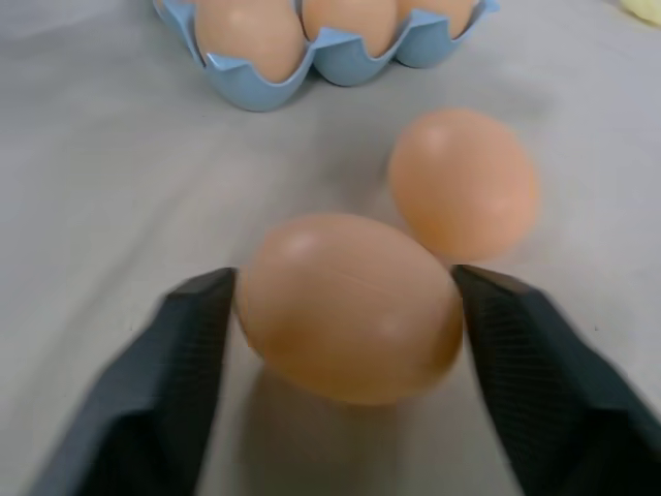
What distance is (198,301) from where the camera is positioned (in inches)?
3.01

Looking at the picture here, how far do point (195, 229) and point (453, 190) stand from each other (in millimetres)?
81

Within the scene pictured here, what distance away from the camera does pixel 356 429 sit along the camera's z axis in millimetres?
93

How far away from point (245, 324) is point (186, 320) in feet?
0.073

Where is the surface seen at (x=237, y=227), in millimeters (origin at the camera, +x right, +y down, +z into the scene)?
(-29, -6, 134)

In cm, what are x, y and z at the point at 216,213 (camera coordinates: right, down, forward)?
(-3.6, -1.1, 13.8)

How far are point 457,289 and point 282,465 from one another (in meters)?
0.056

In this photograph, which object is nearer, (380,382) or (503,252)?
(380,382)

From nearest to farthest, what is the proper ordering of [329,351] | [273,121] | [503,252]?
1. [329,351]
2. [503,252]
3. [273,121]

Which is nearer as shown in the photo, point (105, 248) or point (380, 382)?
point (380, 382)

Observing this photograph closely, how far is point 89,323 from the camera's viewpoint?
0.111 m

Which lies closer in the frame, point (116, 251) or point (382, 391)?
point (382, 391)

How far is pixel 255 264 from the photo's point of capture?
0.094 meters

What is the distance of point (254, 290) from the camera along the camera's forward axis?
90 millimetres

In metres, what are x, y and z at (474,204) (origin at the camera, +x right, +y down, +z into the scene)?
(0.041, -0.012, 0.111)

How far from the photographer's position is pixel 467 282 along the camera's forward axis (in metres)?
0.097

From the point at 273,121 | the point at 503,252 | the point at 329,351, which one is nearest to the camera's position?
the point at 329,351

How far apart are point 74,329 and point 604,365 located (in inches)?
4.77

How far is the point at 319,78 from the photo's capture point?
0.198m

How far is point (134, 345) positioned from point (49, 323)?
0.203 ft

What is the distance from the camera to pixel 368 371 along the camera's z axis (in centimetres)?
8.1

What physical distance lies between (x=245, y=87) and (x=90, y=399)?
12.5 centimetres

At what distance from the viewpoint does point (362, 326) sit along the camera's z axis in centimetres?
8.0
